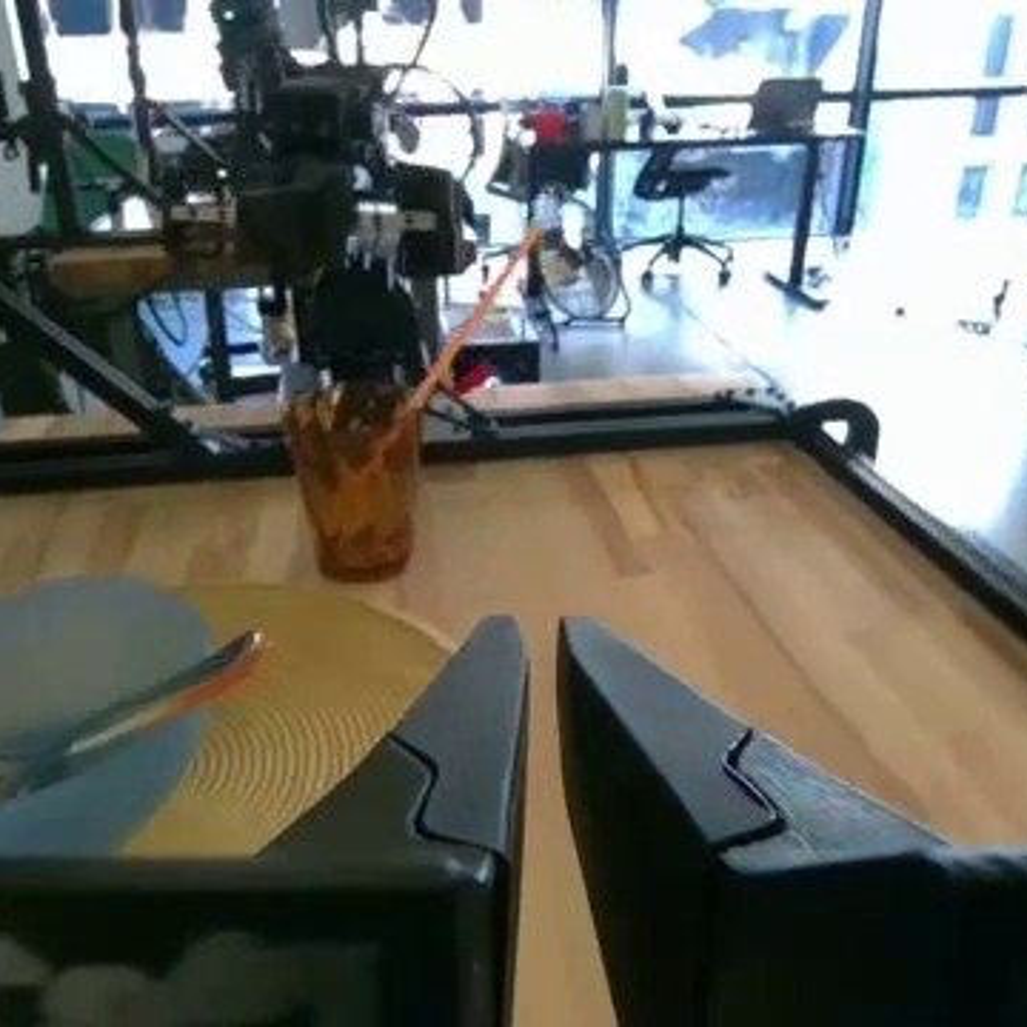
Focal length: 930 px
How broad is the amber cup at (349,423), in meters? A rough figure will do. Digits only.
0.08
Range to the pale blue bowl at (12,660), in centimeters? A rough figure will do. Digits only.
46
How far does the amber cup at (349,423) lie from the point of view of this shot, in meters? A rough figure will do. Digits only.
0.57
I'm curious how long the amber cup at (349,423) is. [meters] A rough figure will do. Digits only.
0.13
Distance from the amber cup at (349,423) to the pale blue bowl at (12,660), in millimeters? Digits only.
230
